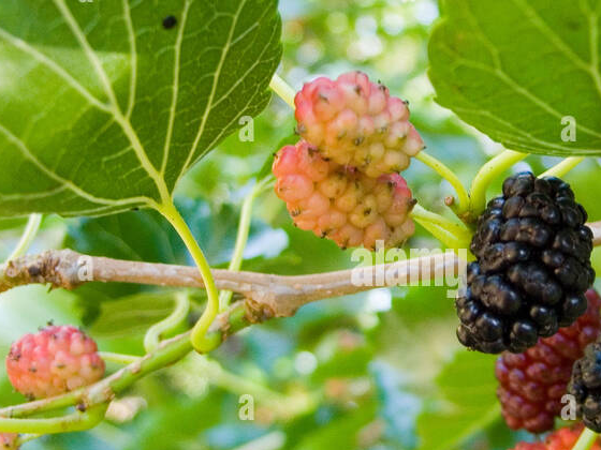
Input: Sanity check: how long is the mulberry at (526, 267) really in centimetres? Roughly is fine.
Output: 2 cm.
Input: Does the mulberry at (526, 267) measure wider than 3 cm across? (yes/no)
Output: No.
Input: What's the camera depth reading for the mulberry at (526, 267) in centimetres? Roughly is fine.
Output: 14 cm.
